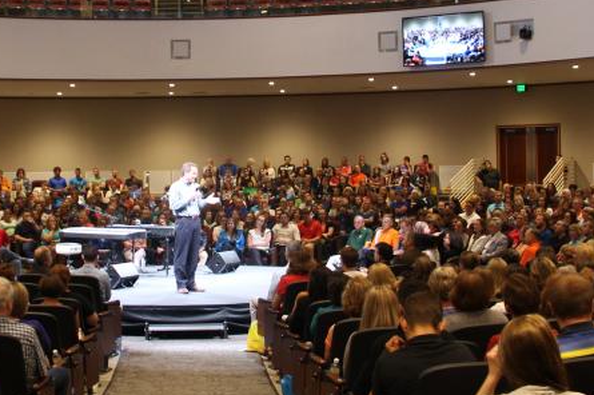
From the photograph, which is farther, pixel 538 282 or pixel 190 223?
pixel 190 223

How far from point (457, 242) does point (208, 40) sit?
9504 mm

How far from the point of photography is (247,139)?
24408 millimetres

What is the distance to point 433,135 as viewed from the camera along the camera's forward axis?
23808mm

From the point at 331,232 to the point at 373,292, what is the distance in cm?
1099

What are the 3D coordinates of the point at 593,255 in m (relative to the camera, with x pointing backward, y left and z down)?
(-7.42, -2.14, 0.41)

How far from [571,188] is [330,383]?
46.6 ft

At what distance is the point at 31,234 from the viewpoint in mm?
14129

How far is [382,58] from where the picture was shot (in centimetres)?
1970

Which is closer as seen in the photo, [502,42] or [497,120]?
[502,42]

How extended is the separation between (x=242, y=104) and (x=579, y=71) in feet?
26.9

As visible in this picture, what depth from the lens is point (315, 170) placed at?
2363 cm

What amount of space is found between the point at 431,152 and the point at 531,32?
5952mm

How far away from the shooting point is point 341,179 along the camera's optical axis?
20698 millimetres

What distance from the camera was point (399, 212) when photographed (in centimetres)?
1694

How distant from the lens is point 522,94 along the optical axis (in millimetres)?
23106

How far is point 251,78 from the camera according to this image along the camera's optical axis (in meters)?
20.3

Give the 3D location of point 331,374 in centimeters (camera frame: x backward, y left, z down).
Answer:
(-572, -19, 102)

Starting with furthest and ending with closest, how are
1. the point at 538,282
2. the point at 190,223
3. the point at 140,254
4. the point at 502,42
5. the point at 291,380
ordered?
1. the point at 502,42
2. the point at 140,254
3. the point at 190,223
4. the point at 291,380
5. the point at 538,282

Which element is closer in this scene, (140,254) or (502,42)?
(140,254)

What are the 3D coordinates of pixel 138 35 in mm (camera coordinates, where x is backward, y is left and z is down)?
(-19754, 3312, -3394)

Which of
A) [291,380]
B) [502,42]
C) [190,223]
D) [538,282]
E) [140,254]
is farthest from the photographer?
[502,42]

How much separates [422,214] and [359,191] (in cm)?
480
